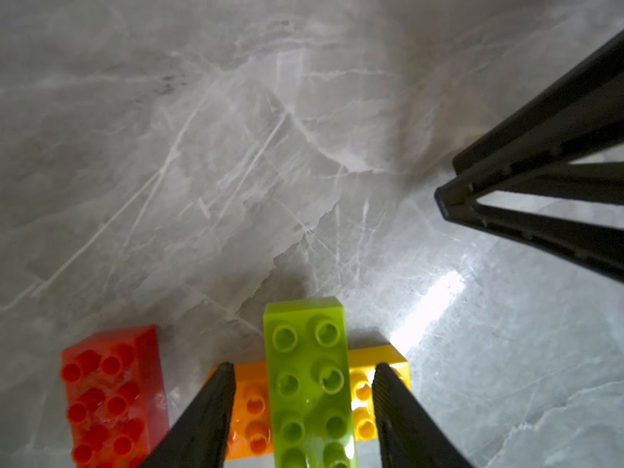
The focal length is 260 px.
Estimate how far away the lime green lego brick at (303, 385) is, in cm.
10.1
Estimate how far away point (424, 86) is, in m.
0.145
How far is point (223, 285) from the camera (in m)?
0.137
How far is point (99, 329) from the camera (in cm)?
13.3
